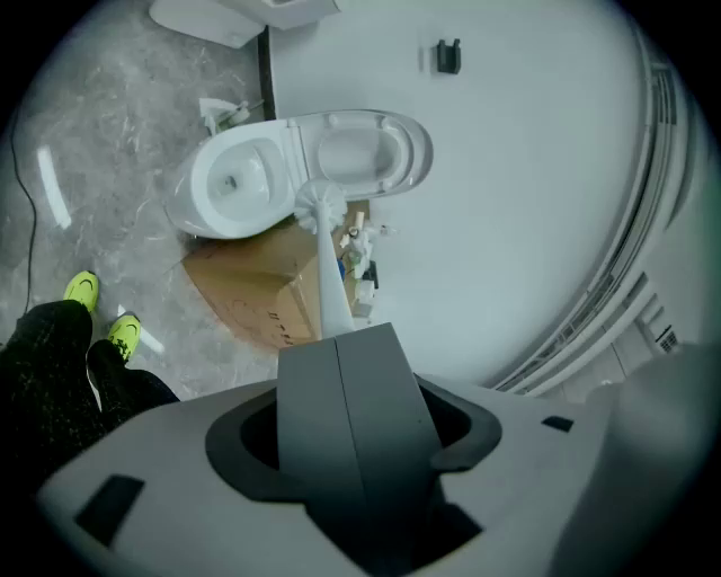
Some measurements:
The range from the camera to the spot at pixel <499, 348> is 153.2 cm.
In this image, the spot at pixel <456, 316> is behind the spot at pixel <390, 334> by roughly 126.7 cm.
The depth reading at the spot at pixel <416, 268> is 115.6 cm.
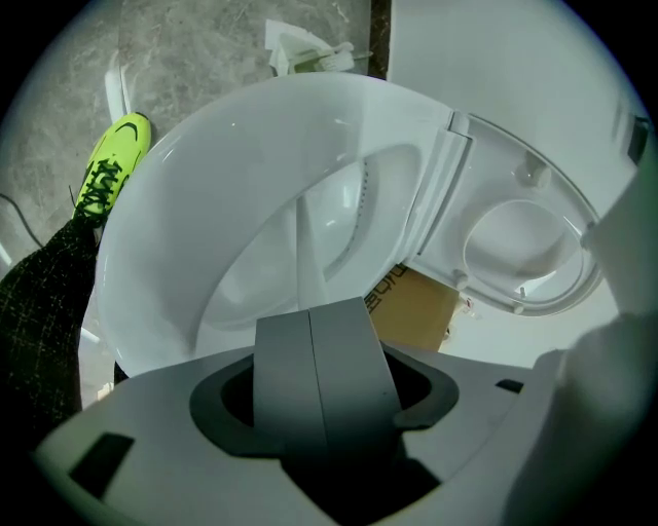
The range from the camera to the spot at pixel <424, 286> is 44.7 cm.
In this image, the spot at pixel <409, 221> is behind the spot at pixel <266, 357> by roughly 22.9 cm.
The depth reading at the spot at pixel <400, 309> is 39.4 cm.
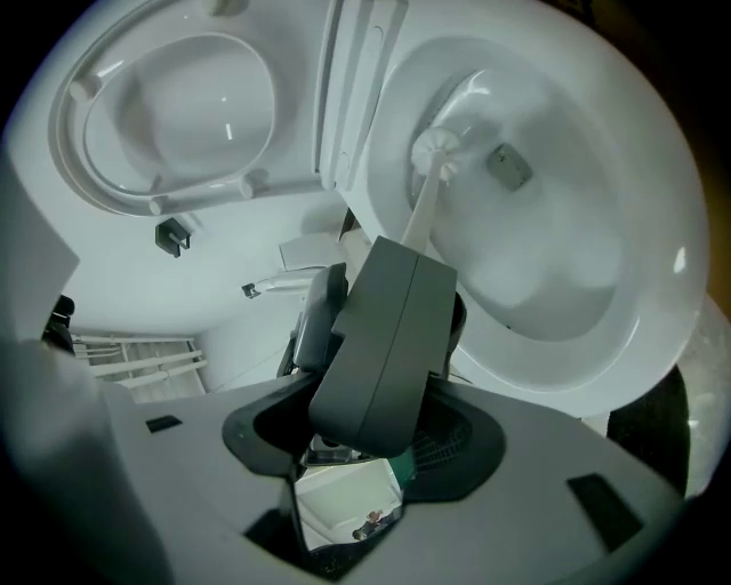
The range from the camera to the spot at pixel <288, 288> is 124.0 cm.
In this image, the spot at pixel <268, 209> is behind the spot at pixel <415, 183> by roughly 52.5 cm.
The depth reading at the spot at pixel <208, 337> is 230.8 cm.
